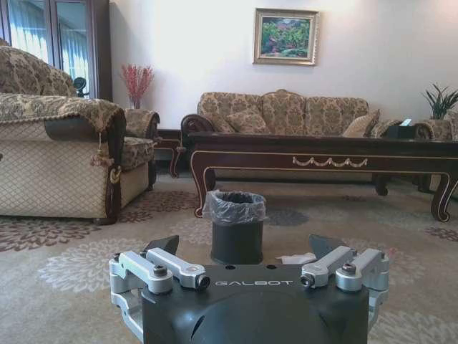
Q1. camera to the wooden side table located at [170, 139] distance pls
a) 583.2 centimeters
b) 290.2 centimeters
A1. b)

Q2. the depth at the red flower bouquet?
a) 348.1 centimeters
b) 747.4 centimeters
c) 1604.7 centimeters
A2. a)

